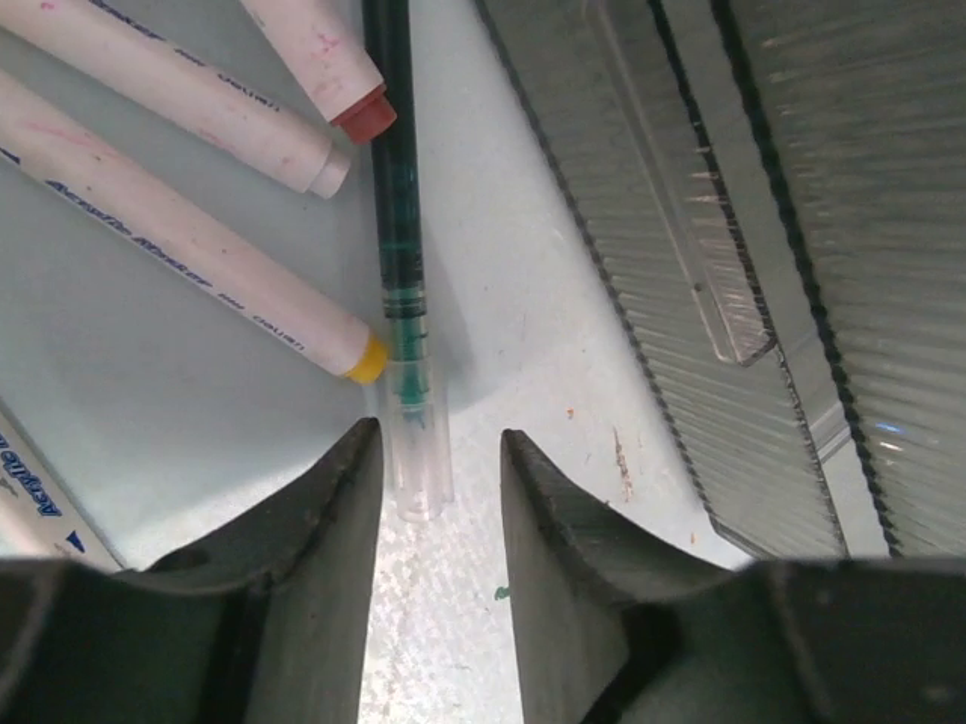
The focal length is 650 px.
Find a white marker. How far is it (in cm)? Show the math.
Position in the image: (91, 36)
Endpoints: (143, 104), (175, 46)
Apparent size = √((175 - 143)² + (104 - 46)²) = 66 px
True size ≈ 1.2 cm
Distance = focal length × true size / apparent size = 650 × 1.2 / 66 = 11.8 cm
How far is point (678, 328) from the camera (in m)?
0.145
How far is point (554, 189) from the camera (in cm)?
15.2
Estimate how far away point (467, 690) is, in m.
0.181
